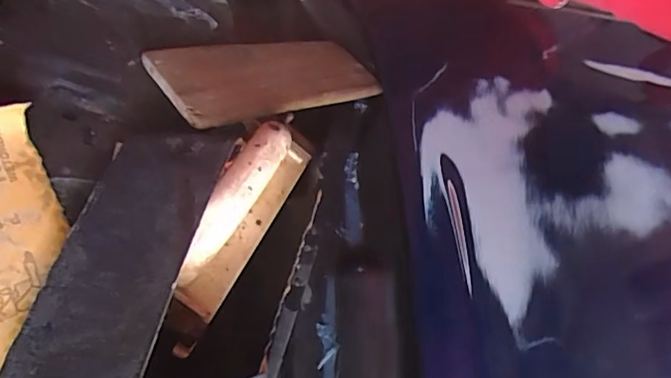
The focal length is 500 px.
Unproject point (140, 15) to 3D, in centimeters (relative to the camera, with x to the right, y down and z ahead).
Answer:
(-16.8, -15.0, 43.7)

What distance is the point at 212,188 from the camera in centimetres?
33.2

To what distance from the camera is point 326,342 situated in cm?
41.5

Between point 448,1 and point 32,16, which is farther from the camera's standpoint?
point 448,1

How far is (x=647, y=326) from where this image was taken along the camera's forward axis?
1.329 feet

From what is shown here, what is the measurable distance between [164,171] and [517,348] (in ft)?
0.958

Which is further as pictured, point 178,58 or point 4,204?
point 178,58

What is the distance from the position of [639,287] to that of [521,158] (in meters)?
0.146

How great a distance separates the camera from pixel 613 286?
1.373 feet

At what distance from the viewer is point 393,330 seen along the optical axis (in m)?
0.413

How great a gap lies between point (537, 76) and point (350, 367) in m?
0.470

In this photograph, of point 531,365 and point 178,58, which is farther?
point 178,58

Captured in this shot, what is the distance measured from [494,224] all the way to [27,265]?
0.348 meters

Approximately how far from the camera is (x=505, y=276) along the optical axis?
412mm

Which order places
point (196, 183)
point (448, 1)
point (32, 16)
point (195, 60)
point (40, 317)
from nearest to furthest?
point (40, 317), point (196, 183), point (32, 16), point (195, 60), point (448, 1)

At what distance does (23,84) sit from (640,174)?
0.524 metres

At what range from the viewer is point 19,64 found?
0.357 metres

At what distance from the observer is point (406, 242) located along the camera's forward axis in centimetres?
43.2

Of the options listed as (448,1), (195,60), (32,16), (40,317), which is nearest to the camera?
(40,317)

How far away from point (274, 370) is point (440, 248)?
0.553 feet

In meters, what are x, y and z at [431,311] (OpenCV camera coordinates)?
(0.076, 0.097, 0.399)

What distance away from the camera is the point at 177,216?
12.73 inches

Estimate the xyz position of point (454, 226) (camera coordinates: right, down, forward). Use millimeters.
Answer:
(101, 32, 430)
